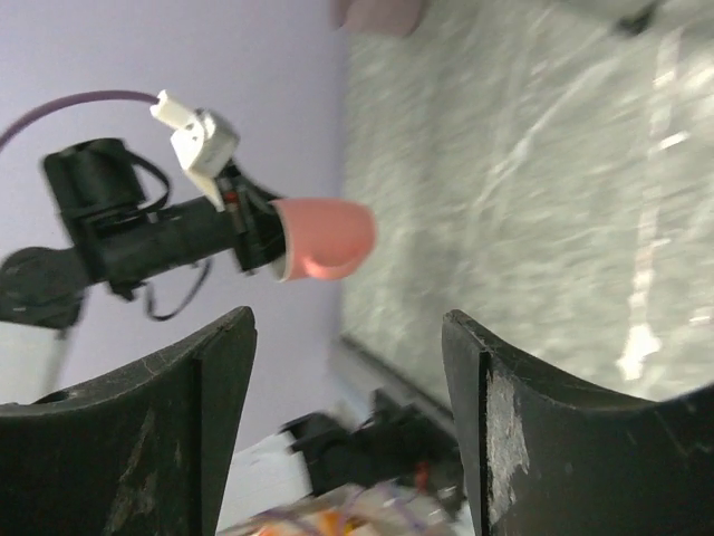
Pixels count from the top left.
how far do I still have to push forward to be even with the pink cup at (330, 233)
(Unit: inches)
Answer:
Approximately 8.0 inches.
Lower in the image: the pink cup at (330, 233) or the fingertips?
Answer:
In the image, the fingertips appear lower than the pink cup at (330, 233).
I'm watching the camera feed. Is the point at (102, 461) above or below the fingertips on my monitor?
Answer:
In the frame, the point at (102, 461) is below the fingertips.
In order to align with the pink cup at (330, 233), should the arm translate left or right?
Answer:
Should be left.
